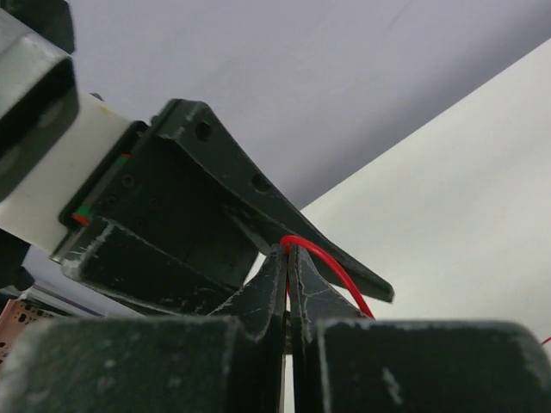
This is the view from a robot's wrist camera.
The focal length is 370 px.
the point at (233, 271) depth = 18 centimetres
the point at (13, 212) z distance from camera = 13 centimetres
the point at (40, 261) camera distance = 63 centimetres
depth margin the point at (216, 197) over the point at (40, 144) = 5 centimetres
spatial distance the point at (13, 212) to the point at (233, 271) = 9 centimetres
